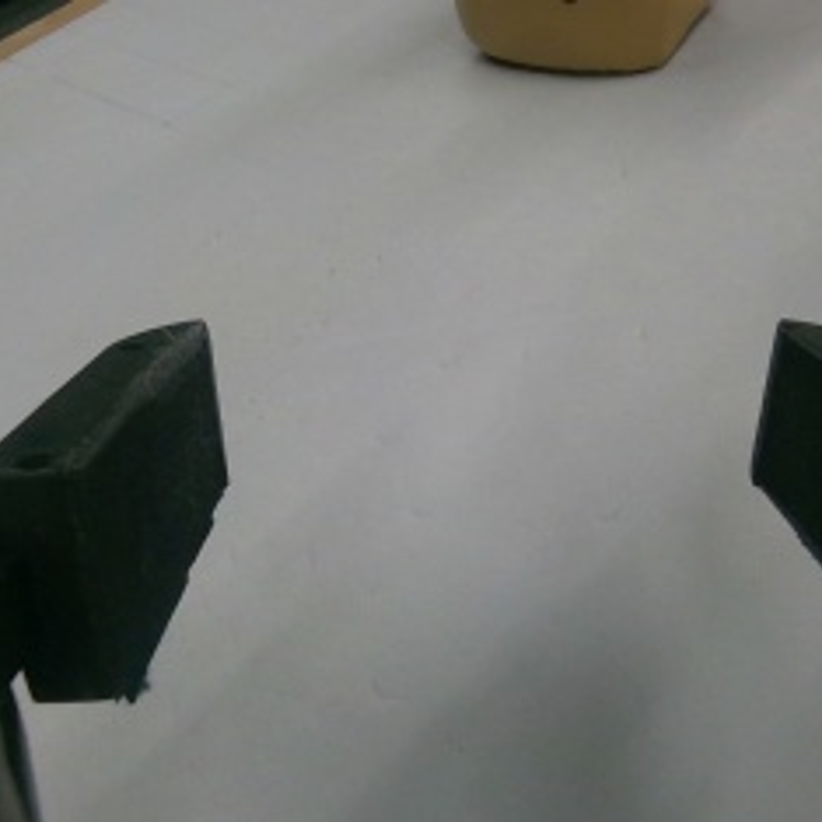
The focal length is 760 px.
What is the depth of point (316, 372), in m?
0.183
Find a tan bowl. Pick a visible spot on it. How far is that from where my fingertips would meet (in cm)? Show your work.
Where the fingertips would meet: pixel (485, 387), depth ≈ 10.8 cm
Tan bowl: pixel (589, 36), depth ≈ 23.0 cm
Ahead = object depth − fingertip depth = 23.0 − 10.8 = 12.2 cm
Right of the fingertips ≈ 3.7 cm
Down from the fingertips ≈ -11.2 cm
Distance = √(ahead² + right² + down²) = √(12.2² + 3.7² + (-11.2)²) = 17.0 cm
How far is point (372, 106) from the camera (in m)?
0.259
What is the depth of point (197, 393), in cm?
10.0
